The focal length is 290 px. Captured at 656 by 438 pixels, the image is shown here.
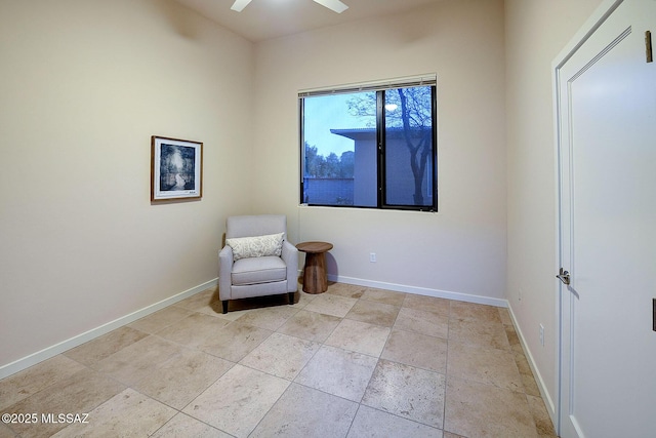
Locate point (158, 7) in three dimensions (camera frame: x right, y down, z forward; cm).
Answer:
(-172, -215, 296)

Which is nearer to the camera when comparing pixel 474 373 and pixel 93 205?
pixel 474 373

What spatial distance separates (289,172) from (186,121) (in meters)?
1.41

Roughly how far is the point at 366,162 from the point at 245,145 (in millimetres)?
1761

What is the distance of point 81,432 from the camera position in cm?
159

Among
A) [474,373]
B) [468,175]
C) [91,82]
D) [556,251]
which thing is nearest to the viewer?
[556,251]

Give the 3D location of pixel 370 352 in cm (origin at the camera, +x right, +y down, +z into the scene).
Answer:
(34, 107, 234)

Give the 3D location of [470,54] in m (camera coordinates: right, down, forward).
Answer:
(1.53, -1.75, 3.11)

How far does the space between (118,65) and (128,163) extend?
88 centimetres

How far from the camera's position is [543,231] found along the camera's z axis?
5.94ft

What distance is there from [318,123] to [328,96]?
1.21 feet

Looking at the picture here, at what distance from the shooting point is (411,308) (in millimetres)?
3152

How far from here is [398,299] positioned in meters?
3.41

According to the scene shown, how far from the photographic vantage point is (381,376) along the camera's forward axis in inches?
80.1

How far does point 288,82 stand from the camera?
4055mm

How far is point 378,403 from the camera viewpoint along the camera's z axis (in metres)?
1.79

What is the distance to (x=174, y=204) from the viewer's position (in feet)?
10.6

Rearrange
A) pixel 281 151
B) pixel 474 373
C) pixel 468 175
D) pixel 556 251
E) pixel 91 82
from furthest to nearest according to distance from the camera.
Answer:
pixel 281 151
pixel 468 175
pixel 91 82
pixel 474 373
pixel 556 251

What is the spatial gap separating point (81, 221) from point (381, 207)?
9.90 feet

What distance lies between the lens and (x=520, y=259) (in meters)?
2.49

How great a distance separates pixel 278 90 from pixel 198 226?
7.14 ft

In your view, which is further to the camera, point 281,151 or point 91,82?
point 281,151

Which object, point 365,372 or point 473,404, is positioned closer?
point 473,404
